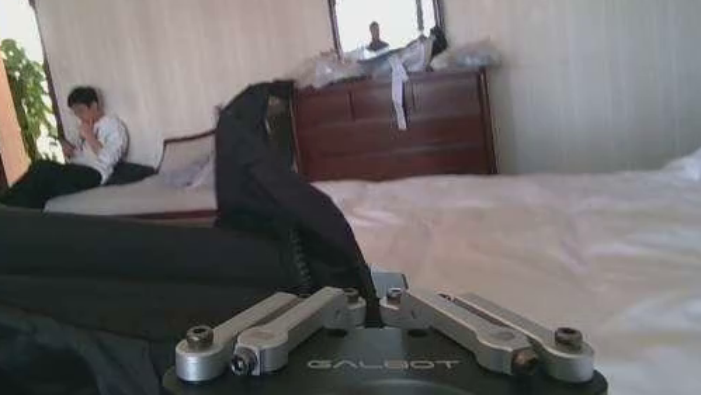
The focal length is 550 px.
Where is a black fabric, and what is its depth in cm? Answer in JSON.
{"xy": [49, 179], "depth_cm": 361.4}
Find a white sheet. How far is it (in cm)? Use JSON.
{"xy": [667, 263], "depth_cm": 86.7}
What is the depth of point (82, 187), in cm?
383.3
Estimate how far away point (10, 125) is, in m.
4.604
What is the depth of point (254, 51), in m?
3.788
